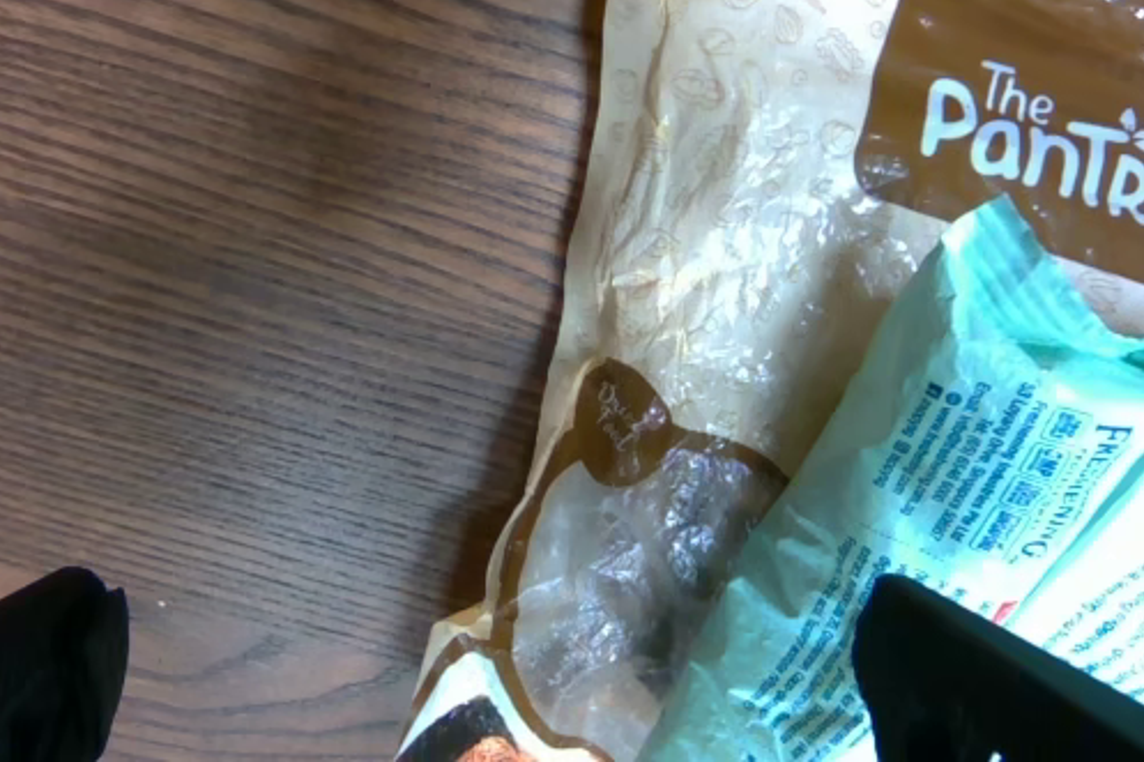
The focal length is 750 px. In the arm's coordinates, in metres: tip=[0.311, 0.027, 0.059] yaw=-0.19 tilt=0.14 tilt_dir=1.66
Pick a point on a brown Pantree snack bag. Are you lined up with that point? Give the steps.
Brown Pantree snack bag: at (864, 79)
Going straight down, the gripper lands at: (478, 406)
Error right in the image ≈ 0.059 m
Error up in the image ≈ 0.065 m
Image right, in the arm's axes = (cos(yaw), sin(yaw)) = (cos(-0.19), sin(-0.19)) = (0.982, -0.189)
Image up, in the arm's axes = (-sin(yaw), cos(yaw)) = (0.189, 0.982)
Move = error right × image right + error up × image up = 0.059 × (0.982, -0.189) + 0.065 × (0.189, 0.982) = (0.070, 0.053) m
Goal = tip + move = (0.311, 0.027) + (0.070, 0.053) = (0.381, 0.080) m
Length of the move = √(0.070² + 0.053²) = 0.088 m
Lined up (within 0.02 m)? 0.088 ≥ 0.02, so no
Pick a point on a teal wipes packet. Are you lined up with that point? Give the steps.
Teal wipes packet: at (997, 477)
Going straight down, the gripper lands at: (478, 406)
Error right in the image ≈ 0.067 m
Error up in the image ≈ 0.018 m (measured in the arm's xy plane; from this camera angle, the point appears below the landing spot)
Image right, in the arm's axes = (cos(yaw), sin(yaw)) = (cos(-0.19), sin(-0.19)) = (0.982, -0.189)
Image up, in the arm's axes = (-sin(yaw), cos(yaw)) = (0.189, 0.982)
Move = error right × image right + error up × image up = 0.067 × (0.982, -0.189) + 0.018 × (0.189, 0.982) = (0.069, 0.005) m
Goal = tip + move = (0.311, 0.027) + (0.069, 0.005) = (0.380, 0.032) m
Length of the move = √(0.069² + 0.005²) = 0.069 m
Lined up (within 0.02 m)? 0.069 ≥ 0.02, so no
